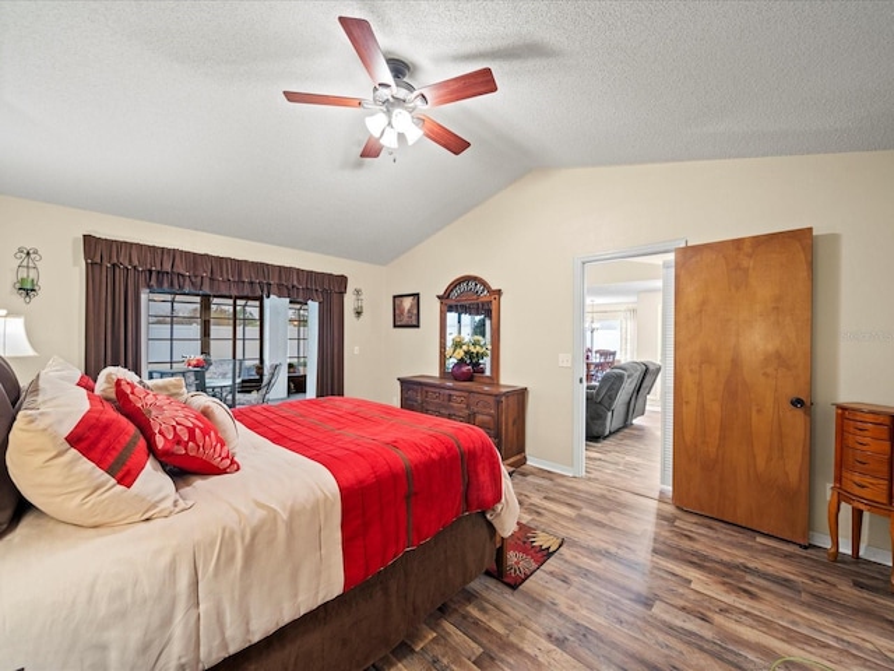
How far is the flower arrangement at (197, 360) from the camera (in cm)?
390.1
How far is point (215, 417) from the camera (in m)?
1.607
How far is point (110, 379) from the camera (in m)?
1.588
